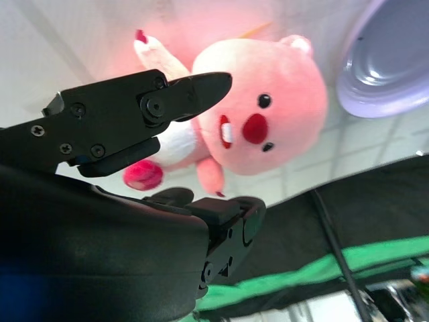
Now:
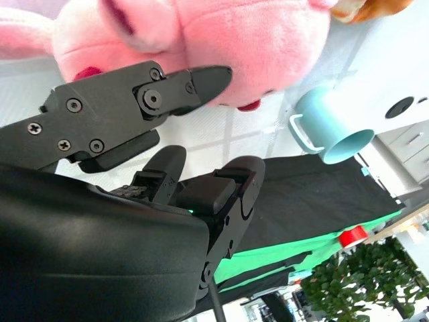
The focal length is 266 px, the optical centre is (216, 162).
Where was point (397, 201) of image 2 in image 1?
out of view
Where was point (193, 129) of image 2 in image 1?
[360, 136]
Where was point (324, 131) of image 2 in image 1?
out of view
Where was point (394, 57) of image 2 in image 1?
out of view
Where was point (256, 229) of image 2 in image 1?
[388, 221]
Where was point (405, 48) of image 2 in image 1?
out of view
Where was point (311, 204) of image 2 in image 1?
out of view
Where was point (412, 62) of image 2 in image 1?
out of view
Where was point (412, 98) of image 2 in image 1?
out of view
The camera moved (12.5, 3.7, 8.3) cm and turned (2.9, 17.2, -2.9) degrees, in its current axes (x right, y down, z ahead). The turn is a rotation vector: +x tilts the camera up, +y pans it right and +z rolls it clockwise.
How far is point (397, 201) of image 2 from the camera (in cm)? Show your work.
Match in image 1: out of view, so can't triangulate
Depth by eye ~ 91.5 cm
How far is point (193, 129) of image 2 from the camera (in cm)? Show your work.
Match in image 1: (360, 136)
Lens distortion: small
Corrected for the turn = (360, 136) rotated by (-2.9, -17.2, 2.9) degrees = (269, 156)
Disparity in x = 269 - 193 = 76 px
Pixels from centre = 269 - 216 = 53 px
Depth = (focal length * move right - pixels from centre * move ahead) / disparity = (266 * 12.5 - 53 * 8.3) / 76 = (3325 - 439.9) / 76 = 2885.1 / 76 = 38.0 cm
